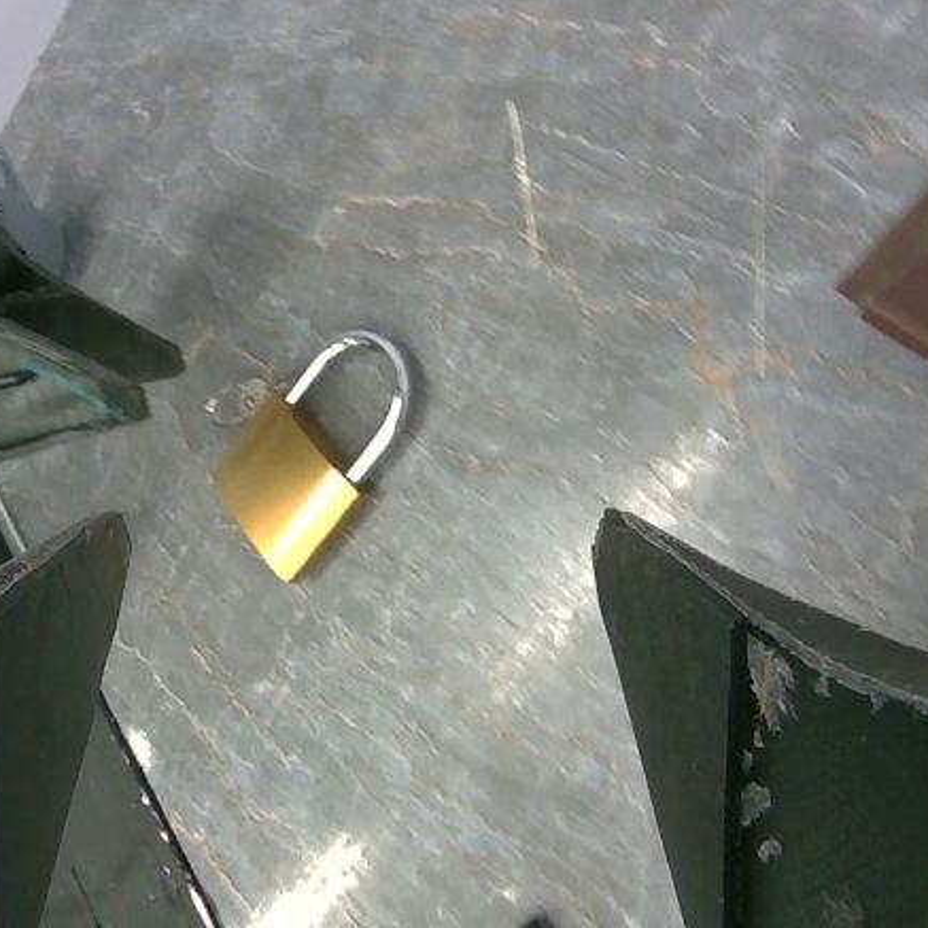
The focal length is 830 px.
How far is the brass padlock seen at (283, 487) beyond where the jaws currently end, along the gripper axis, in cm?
The brass padlock seen at (283, 487) is 11.8 cm ahead.

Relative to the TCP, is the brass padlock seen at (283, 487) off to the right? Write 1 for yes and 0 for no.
0

